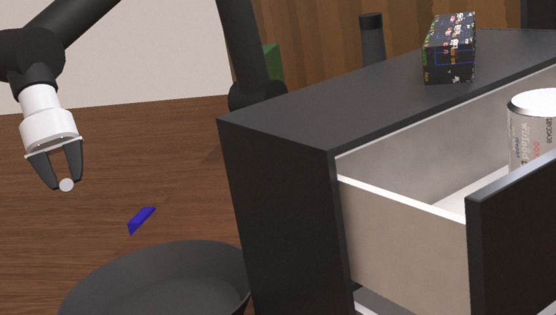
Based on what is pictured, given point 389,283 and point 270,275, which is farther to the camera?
point 270,275

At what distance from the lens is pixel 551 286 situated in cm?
44.5

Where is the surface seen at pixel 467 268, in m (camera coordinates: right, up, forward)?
(0.125, -0.073, 0.404)

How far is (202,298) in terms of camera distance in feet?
2.529

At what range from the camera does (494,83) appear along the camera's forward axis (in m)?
0.575

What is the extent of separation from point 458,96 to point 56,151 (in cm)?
62.8

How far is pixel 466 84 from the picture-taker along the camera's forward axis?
1.900 feet

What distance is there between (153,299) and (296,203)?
342 millimetres

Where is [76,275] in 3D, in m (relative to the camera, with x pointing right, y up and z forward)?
(-0.914, -0.537, 2.775)

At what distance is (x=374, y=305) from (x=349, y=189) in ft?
0.526

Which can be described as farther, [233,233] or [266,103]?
[233,233]

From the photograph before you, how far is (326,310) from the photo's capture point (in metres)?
0.552

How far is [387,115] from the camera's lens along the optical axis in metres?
0.529

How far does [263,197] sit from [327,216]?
0.318 feet

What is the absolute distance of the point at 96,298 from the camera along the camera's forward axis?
2.565 ft

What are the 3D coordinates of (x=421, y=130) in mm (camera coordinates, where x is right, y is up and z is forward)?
(139, 26, 594)

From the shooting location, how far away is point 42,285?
8.984 feet

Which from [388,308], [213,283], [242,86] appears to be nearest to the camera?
[388,308]

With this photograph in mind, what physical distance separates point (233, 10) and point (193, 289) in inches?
22.43

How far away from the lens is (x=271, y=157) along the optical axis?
544 millimetres

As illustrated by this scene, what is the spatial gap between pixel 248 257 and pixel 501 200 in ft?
1.076

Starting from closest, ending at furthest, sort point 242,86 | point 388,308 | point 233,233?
point 388,308 < point 233,233 < point 242,86
